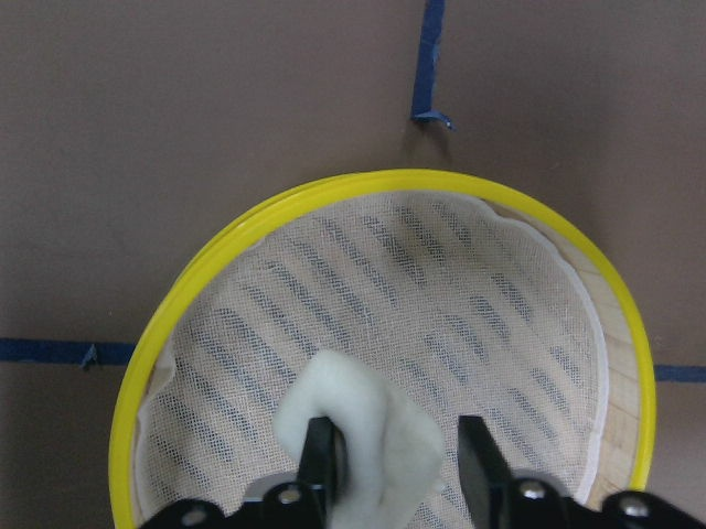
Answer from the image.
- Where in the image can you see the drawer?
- This photo doesn't show any drawer.
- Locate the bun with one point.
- x=381, y=423
